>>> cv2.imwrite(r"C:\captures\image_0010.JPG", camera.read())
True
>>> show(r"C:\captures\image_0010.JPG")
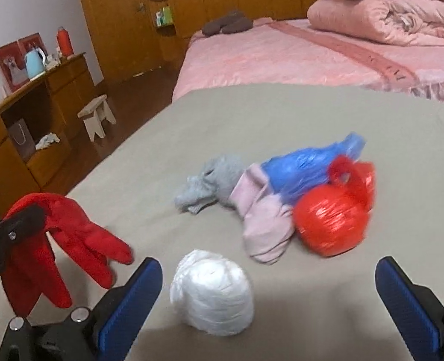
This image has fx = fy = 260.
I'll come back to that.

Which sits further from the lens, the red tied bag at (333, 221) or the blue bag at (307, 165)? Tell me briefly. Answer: The blue bag lies farther out.
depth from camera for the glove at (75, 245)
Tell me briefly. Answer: About 190 millimetres.
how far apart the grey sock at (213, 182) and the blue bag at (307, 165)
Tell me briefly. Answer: That's roughly 83 millimetres.
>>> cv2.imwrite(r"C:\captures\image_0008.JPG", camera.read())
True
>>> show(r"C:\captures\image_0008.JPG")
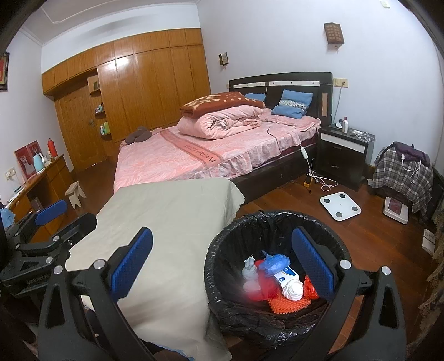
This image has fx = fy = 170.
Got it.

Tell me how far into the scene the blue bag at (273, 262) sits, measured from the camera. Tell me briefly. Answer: 414 millimetres.
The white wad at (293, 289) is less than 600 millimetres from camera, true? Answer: Yes.
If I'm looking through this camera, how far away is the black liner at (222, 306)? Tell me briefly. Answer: Its depth is about 241 millimetres.
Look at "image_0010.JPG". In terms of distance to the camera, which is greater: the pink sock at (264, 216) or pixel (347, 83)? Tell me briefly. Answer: Pixel (347, 83) is farther.
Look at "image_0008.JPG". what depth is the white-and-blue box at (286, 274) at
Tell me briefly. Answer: Depth: 393 millimetres.
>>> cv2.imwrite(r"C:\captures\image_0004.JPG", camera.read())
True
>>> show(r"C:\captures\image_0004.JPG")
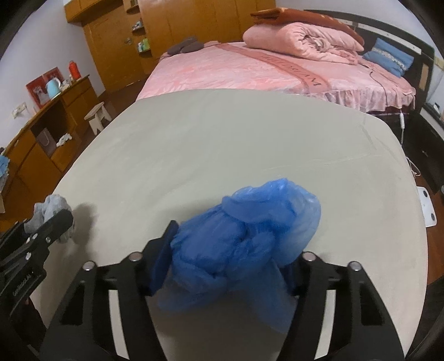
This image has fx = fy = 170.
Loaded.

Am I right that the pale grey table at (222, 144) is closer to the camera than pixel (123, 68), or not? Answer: Yes.
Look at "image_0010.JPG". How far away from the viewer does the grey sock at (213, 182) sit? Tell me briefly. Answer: I'd estimate 230 millimetres.
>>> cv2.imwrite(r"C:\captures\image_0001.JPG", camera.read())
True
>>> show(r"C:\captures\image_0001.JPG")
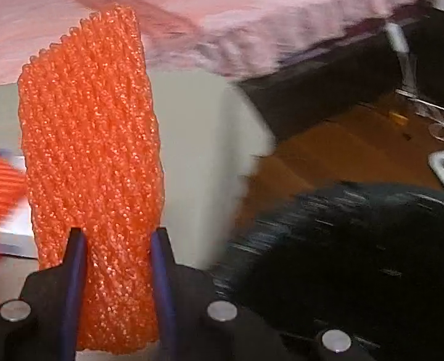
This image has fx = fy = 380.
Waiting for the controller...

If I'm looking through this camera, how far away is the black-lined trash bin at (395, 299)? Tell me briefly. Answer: 335 millimetres or so.
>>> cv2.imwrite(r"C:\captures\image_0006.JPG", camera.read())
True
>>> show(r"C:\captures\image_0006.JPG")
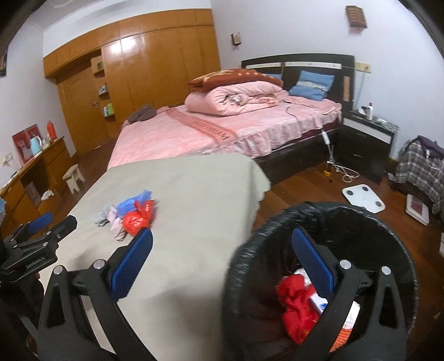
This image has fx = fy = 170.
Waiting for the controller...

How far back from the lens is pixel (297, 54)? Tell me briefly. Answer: About 1433 millimetres from the camera.
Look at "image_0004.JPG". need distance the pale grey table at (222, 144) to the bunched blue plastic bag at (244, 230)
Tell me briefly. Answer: ~123 millimetres
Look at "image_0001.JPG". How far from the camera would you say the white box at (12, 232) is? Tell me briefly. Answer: The white box at (12, 232) sits about 265 millimetres away.
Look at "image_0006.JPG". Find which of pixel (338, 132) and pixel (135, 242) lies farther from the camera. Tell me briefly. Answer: The more distant is pixel (338, 132).
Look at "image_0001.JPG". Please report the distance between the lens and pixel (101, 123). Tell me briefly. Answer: Depth: 125 millimetres.
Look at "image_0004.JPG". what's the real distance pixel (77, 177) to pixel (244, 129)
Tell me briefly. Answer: About 270 millimetres.
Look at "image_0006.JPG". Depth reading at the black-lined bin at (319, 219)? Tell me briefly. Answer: It's about 255 millimetres away.
